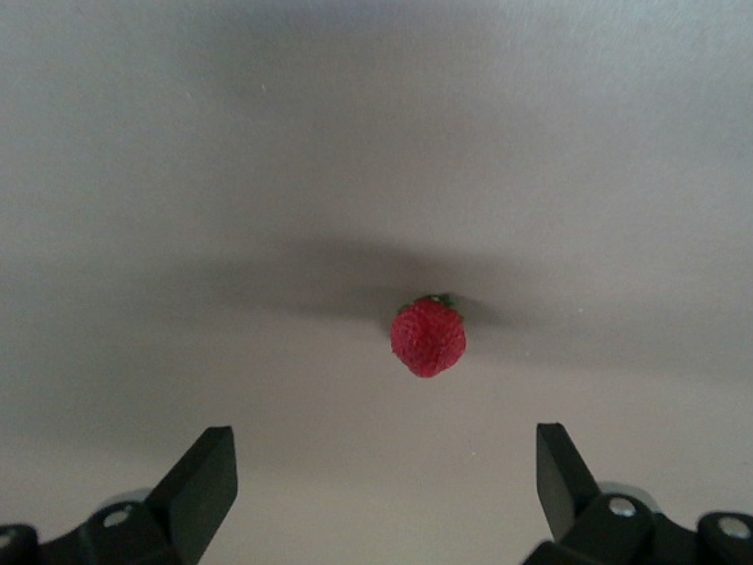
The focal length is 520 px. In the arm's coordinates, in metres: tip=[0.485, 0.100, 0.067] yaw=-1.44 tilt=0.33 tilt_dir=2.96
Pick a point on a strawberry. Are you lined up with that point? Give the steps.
Strawberry: at (427, 329)
Going straight down, the gripper lands at: (405, 346)
Gap right in the picture ≈ 0.008 m
Gap up in the picture ≈ 0.007 m
Picture right, in the arm's axes = (cos(yaw), sin(yaw)) = (cos(-1.44), sin(-1.44)) = (0.130, -0.991)
Picture up, in the arm's axes = (-sin(yaw), cos(yaw)) = (0.991, 0.130)
Move = gap right * picture right + gap up * picture up = 0.008 * (0.130, -0.991) + 0.007 * (0.991, 0.130) = (0.008, -0.007) m
Goal = tip + move = (0.485, 0.100) + (0.008, -0.007) = (0.493, 0.093) m
Length of the move = sqrt(0.008^2 + (-0.007)^2) = 0.011 m
Lined up (within 0.02 m)? 0.011 < 0.02, so yes
